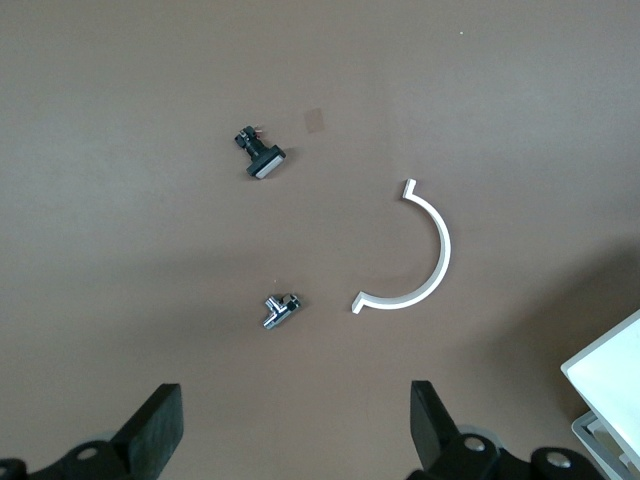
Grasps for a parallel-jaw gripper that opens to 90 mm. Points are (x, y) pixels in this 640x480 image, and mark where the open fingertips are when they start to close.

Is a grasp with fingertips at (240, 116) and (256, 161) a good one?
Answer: No

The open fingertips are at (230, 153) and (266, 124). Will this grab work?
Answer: Yes

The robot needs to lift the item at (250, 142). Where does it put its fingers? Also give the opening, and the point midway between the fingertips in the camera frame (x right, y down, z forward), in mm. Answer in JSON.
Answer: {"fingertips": [[249, 178], [280, 141]], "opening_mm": 64, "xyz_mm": [-77, -111, 509]}

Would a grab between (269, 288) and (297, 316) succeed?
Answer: Yes

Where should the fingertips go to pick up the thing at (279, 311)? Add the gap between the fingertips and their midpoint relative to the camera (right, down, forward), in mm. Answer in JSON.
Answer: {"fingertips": [[264, 291], [290, 321]], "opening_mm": 55, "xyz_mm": [-64, 87, 543]}

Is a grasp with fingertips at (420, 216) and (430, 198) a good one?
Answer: Yes

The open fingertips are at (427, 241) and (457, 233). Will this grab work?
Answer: Yes

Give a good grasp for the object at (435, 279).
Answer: [[428, 265], [449, 274]]

